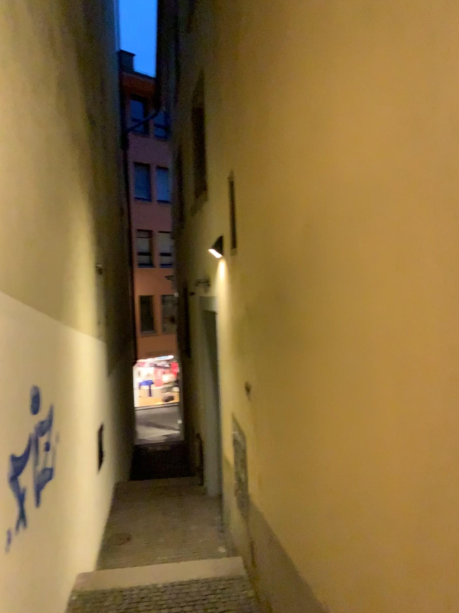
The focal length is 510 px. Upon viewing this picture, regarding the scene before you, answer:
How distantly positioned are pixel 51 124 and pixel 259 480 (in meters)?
2.59

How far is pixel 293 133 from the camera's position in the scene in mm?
2162

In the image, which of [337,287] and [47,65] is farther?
[47,65]

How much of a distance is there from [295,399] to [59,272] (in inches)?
72.8

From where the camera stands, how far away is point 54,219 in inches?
131

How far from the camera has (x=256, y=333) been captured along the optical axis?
3.17m

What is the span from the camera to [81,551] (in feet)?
13.4

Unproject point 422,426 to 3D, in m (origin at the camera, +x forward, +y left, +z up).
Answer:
(1.20, -0.45, -0.28)

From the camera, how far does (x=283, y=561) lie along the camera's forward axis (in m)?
2.85

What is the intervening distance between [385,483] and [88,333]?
3.59 metres

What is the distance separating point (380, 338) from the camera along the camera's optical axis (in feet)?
4.69

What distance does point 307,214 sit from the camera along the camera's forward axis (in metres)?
2.05

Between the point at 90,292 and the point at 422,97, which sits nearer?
the point at 422,97

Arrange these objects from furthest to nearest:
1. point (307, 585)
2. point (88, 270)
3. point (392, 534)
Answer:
point (88, 270) > point (307, 585) > point (392, 534)

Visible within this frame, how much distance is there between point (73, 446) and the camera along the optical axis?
3.76m

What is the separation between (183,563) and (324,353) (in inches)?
122

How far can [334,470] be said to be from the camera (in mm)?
1862

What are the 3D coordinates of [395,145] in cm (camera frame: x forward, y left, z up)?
(127, -41, 40)

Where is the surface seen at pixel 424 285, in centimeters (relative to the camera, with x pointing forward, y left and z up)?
(115, -44, 5)

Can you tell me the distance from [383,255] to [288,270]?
36.3 inches

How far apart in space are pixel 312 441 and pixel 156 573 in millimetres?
2662

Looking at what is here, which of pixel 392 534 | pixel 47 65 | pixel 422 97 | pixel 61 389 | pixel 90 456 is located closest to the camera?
pixel 422 97

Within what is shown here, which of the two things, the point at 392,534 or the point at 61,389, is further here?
the point at 61,389
